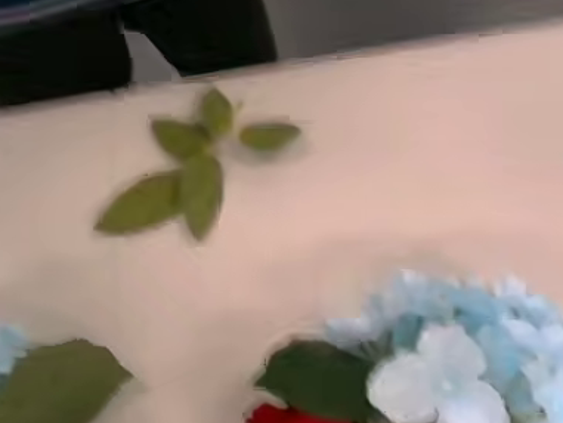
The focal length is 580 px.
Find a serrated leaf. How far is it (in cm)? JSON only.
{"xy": [145, 203], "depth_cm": 42.9}
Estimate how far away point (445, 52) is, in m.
0.436
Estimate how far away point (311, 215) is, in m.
0.414
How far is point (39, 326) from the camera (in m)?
0.416
